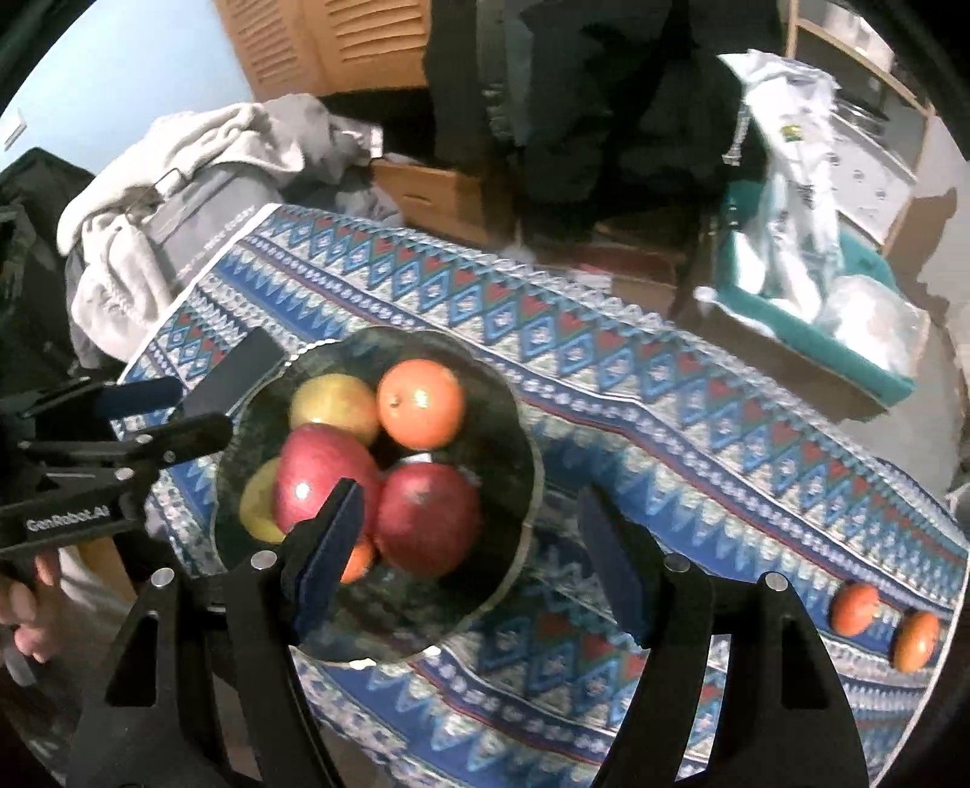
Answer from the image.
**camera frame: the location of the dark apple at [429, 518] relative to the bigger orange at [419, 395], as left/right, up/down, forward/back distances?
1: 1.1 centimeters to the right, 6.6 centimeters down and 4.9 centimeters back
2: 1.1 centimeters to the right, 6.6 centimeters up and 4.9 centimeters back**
1

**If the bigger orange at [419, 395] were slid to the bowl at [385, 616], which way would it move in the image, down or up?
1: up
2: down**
2

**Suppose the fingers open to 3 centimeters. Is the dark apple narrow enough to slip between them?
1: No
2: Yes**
1

